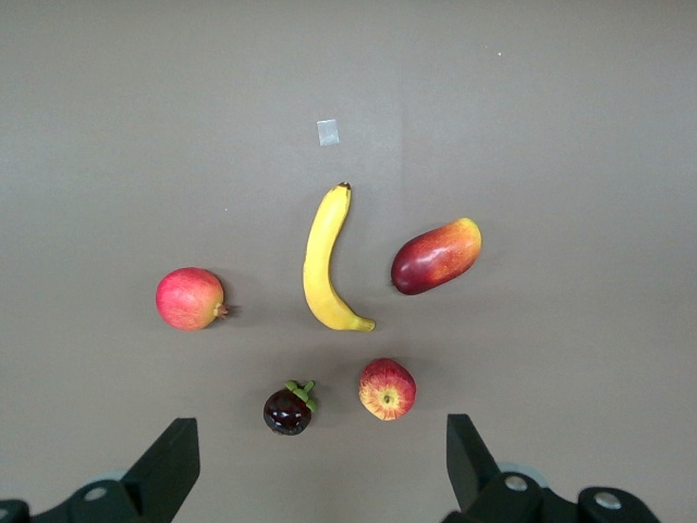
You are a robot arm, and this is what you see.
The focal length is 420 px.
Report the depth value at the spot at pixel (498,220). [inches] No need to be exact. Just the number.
21
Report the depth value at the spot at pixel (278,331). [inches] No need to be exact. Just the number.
22
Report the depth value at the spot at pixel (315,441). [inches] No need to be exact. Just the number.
23
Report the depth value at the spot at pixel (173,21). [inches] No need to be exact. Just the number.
20
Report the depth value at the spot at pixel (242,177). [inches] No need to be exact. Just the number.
21
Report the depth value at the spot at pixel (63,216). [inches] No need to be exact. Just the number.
22
